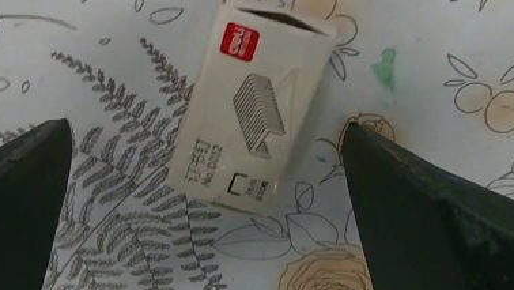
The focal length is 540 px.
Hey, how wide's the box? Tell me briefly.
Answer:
Around 3 cm, I'd say.
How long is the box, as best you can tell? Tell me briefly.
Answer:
Approximately 6 cm.
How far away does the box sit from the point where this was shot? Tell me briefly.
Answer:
The camera is 13 cm from the box.
